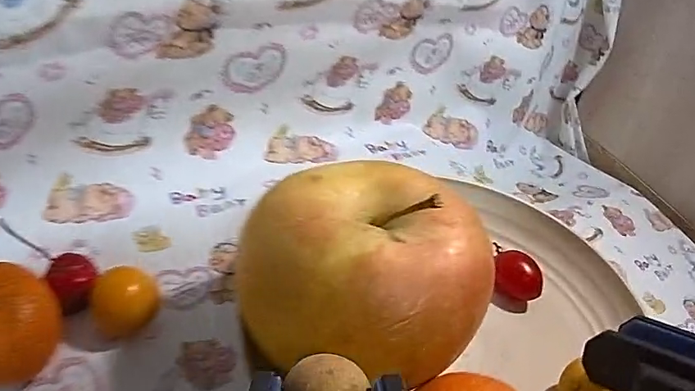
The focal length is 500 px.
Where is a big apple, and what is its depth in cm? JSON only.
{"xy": [365, 267], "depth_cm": 13.8}
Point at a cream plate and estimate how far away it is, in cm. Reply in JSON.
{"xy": [596, 284], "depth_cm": 23.9}
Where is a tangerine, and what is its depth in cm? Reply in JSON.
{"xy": [1, 321], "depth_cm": 15.4}
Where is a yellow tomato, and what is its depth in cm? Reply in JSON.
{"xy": [122, 301], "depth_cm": 18.6}
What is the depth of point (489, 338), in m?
0.219
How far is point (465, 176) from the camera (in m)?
0.319
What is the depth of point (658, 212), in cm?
35.6
